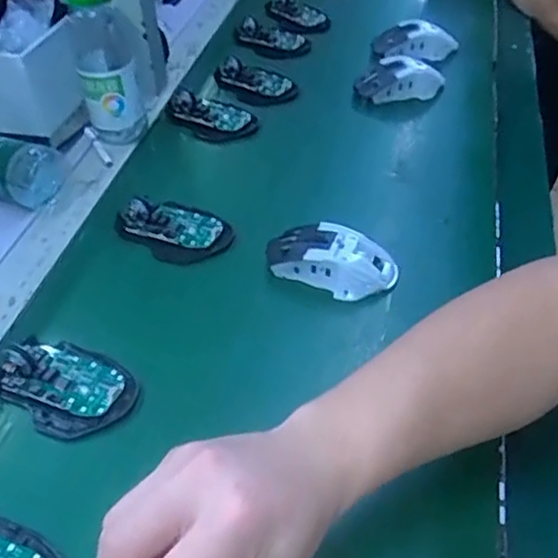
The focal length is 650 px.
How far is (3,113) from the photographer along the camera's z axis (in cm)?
68.4

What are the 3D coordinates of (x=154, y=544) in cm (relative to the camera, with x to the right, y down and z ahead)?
(-5.3, 11.4, 27.8)

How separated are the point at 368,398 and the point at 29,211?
0.45 metres

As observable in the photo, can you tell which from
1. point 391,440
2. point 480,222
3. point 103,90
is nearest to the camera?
point 391,440

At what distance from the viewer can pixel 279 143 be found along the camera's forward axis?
2.476 feet

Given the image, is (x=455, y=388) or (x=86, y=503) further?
(x=86, y=503)

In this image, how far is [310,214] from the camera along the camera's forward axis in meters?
0.67

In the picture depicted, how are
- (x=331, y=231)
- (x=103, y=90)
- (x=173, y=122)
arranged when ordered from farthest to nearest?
(x=173, y=122) > (x=103, y=90) > (x=331, y=231)

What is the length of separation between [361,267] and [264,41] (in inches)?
19.71

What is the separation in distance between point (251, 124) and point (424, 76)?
219 millimetres

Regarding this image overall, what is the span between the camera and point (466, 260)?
2.000 ft

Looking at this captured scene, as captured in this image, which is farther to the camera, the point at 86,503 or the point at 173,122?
the point at 173,122

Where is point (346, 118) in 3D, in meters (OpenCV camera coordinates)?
(0.083, -0.193, 0.790)

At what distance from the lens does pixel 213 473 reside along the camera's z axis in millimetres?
283

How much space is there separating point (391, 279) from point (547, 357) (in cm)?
21.5

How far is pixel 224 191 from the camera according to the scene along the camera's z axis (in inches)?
28.35

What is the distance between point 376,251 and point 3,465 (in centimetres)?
34.3

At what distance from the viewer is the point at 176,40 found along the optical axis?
37.36 inches

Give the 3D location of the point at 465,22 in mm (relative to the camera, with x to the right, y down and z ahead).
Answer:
(272, -372, 945)

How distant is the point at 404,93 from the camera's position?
79.4cm

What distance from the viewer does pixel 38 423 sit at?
485mm

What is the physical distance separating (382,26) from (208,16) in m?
0.26
